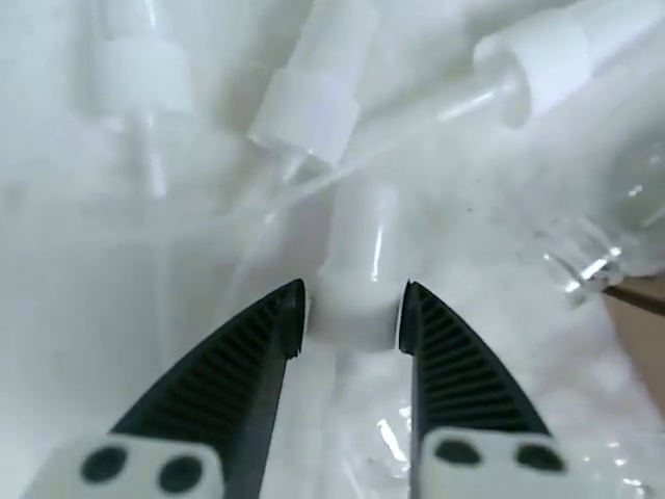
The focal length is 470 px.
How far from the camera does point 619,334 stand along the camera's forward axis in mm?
138

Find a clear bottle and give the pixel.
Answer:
[612,197]

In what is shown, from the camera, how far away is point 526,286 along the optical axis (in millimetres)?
137

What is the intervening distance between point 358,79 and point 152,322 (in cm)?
9.0

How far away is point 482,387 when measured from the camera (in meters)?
0.094

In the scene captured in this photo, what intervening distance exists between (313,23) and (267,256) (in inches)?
2.57

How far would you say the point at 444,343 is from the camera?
10.7cm

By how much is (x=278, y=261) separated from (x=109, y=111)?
0.200ft

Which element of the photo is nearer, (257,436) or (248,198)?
(257,436)

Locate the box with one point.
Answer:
[640, 297]

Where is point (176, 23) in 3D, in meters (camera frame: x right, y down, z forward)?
(-0.045, -0.062, 0.128)

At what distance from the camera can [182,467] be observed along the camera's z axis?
0.239 feet

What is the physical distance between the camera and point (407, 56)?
0.132 meters

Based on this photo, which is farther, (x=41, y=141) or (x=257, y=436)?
(x=41, y=141)

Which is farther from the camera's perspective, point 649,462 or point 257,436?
point 649,462

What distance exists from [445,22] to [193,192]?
85 mm

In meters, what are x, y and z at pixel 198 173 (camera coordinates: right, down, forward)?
(-0.040, -0.022, 0.131)

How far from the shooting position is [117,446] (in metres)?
0.075

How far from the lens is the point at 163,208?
131mm
